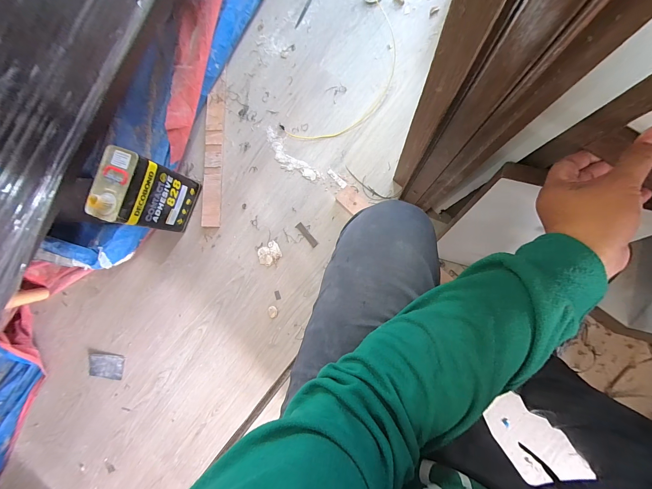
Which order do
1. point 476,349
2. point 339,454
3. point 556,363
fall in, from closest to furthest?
1. point 339,454
2. point 476,349
3. point 556,363

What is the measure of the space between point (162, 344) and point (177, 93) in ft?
2.535

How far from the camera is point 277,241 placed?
0.821m

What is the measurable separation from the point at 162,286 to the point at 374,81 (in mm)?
899

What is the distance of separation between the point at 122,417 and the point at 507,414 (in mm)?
1122

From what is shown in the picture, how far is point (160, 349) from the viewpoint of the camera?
34.20 inches

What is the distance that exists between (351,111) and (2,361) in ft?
4.877

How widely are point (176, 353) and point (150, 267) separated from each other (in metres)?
0.285

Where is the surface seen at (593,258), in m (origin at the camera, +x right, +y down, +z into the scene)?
(0.223, 0.012, 0.231)

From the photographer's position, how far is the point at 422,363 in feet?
0.755

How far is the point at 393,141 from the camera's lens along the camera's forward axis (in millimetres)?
787

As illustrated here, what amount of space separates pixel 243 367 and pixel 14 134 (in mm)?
811

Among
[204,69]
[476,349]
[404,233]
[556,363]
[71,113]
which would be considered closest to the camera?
[476,349]

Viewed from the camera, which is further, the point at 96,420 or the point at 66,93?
the point at 96,420

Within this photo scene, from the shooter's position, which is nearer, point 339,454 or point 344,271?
point 339,454

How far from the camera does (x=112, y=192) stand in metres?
0.610

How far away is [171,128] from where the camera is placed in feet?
2.754

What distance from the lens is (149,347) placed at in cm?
87.6

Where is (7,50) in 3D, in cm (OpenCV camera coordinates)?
(-64.6, -39.3, 56.2)

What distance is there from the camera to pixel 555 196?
27.8cm

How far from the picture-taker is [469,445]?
30.3 cm

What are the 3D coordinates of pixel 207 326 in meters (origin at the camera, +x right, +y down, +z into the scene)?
(-0.362, 0.251, 0.847)
